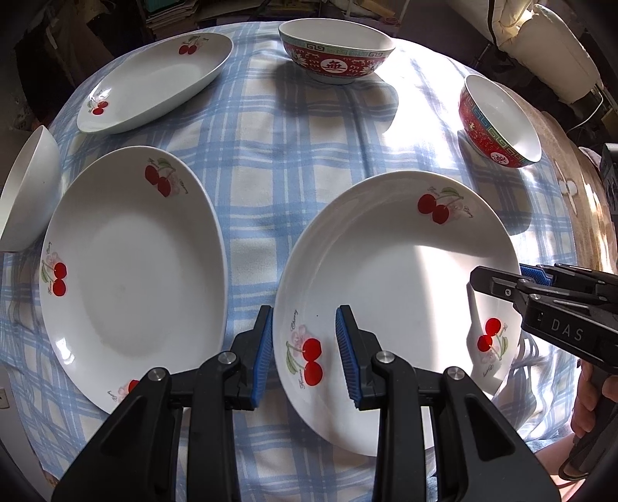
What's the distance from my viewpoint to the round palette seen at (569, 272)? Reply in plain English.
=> I can't tell, because I don't see any round palette.
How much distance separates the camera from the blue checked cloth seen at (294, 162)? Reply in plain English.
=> The distance from the camera to the blue checked cloth seen at (294, 162) comes out to 16.1 centimetres.
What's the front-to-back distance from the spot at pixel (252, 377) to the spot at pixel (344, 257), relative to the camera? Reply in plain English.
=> Along the optical axis, the spot at pixel (344, 257) is offset behind the spot at pixel (252, 377) by 6.6 centimetres.
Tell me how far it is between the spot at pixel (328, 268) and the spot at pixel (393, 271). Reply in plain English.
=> The estimated distance from the spot at pixel (393, 271) to the spot at pixel (328, 268) is 4.4 centimetres.
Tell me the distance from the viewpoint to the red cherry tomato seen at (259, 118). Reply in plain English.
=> This image doesn't seem to have a red cherry tomato in it.
